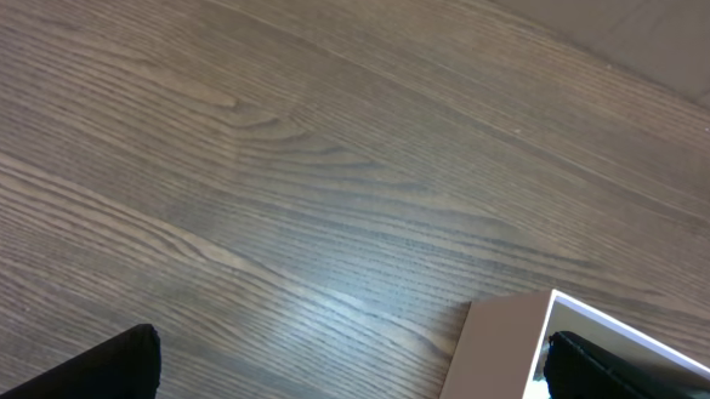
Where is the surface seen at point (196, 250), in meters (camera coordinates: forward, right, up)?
(0.299, -0.121, -0.039)

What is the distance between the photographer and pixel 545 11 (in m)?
0.44

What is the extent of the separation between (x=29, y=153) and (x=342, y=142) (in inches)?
9.52

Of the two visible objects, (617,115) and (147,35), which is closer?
(147,35)

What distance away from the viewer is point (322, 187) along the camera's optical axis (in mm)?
337

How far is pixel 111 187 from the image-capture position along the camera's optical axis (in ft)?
0.98

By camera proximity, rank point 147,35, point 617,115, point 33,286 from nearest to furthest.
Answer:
point 33,286 < point 147,35 < point 617,115

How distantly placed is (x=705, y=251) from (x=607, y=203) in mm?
122

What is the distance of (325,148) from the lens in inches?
13.73

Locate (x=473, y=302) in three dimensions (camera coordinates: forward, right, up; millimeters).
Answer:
(327, 99, -86)

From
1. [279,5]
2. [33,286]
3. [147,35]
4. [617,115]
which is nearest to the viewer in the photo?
[33,286]

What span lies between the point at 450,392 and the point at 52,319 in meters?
0.29

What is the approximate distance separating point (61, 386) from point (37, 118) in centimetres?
32.5

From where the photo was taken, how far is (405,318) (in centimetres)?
31.7

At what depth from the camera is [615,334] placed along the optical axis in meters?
0.25

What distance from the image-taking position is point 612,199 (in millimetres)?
400

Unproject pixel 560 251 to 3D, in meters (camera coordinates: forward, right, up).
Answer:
(0.368, 0.193, -0.049)

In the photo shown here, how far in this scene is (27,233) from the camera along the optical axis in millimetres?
278

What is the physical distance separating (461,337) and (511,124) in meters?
0.22

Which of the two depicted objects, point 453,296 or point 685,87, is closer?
point 453,296

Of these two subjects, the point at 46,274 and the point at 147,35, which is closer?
the point at 46,274

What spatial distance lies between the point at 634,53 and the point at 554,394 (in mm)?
491

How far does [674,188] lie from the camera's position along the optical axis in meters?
0.42
